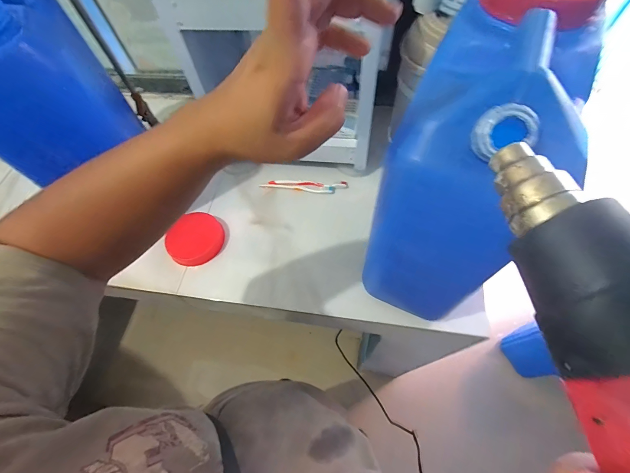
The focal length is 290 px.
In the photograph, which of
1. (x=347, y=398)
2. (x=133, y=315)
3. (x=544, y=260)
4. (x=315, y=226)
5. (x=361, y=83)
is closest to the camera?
(x=544, y=260)

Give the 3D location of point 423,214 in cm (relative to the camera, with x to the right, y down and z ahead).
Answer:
(12.5, -2.6, 33.8)

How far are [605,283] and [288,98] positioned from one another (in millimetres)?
187

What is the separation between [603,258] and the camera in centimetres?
13.1

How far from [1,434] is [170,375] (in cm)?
153.5

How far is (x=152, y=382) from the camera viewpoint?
4.652 ft

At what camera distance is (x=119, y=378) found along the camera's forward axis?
1.381 m

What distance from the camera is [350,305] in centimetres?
55.8

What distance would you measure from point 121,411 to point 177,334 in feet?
4.769

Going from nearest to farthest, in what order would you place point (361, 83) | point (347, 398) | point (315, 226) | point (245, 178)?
point (361, 83), point (315, 226), point (245, 178), point (347, 398)

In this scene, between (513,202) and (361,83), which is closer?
(513,202)

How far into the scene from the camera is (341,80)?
27.99 inches

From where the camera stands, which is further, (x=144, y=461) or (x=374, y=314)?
(x=374, y=314)

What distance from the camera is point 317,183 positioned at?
70.6 centimetres

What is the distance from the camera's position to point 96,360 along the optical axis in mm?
1199

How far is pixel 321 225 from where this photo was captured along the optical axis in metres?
0.650

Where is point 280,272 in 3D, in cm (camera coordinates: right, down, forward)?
(-6.9, 7.3, 59.2)

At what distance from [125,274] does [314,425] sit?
480 mm

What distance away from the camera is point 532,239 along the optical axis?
0.490ft

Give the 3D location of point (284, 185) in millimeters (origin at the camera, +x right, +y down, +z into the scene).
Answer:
(-73, -122, 703)

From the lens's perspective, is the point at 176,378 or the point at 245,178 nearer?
the point at 245,178

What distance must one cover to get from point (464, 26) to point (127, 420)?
49.1 cm

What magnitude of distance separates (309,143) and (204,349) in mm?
1577
